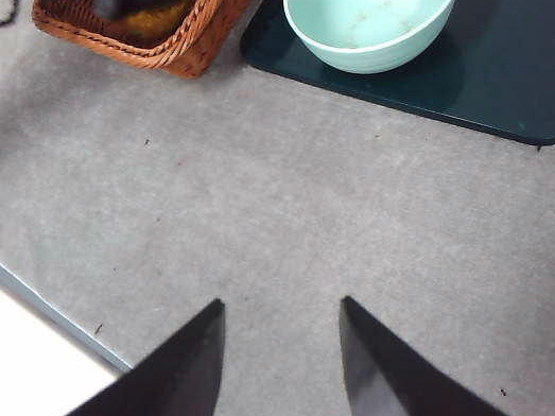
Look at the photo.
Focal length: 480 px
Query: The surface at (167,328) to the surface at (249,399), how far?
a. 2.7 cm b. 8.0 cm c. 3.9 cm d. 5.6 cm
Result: b
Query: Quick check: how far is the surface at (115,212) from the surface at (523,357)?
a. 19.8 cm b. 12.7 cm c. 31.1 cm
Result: c
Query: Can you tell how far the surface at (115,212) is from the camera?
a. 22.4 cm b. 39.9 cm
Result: b
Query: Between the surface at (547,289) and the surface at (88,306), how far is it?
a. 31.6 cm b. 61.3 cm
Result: a
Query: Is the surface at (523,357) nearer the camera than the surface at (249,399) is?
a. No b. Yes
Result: b
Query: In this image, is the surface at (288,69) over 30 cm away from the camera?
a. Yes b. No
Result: a
